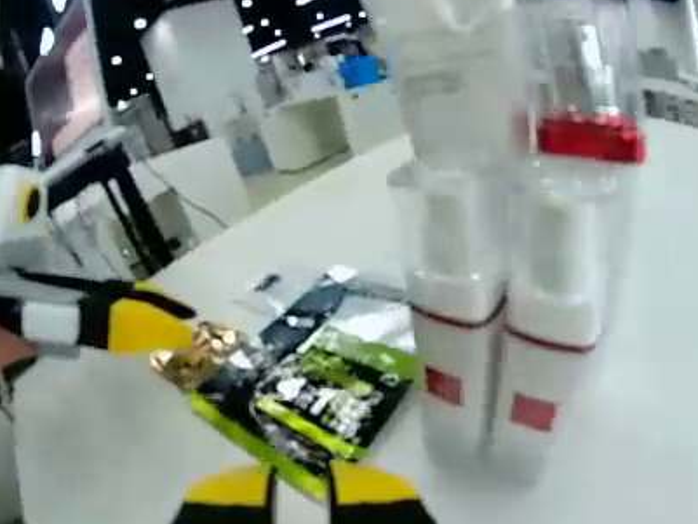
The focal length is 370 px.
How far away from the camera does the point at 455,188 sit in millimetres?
91

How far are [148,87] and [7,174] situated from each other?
4699 mm

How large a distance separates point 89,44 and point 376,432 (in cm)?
56.0

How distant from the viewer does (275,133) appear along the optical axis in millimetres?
3293

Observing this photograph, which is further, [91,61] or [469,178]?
[91,61]

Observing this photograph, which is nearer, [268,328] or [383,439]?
[383,439]

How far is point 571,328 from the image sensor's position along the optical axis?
7.8 centimetres

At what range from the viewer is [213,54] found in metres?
3.423

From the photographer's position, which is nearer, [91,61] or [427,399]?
[427,399]

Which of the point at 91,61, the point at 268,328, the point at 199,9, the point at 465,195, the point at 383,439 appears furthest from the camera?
the point at 199,9

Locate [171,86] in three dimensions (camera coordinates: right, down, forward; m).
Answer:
(-1.852, -1.997, 3.326)

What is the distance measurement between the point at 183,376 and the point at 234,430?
0.074 meters

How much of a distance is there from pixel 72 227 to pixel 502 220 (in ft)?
5.206

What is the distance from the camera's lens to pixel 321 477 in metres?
0.145

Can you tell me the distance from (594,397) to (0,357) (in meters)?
0.363

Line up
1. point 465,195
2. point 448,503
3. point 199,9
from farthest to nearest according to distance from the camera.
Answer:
point 199,9 → point 448,503 → point 465,195

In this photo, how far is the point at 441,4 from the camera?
10.1 centimetres

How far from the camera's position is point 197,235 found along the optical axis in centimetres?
194.7

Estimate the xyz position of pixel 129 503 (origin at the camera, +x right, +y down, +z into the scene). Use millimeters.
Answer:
(-119, 132, 141)

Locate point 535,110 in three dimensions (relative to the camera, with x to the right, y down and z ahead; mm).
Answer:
(61, -50, 100)

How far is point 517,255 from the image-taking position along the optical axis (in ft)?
0.287

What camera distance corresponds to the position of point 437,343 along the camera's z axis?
0.108 metres

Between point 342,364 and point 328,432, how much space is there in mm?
47
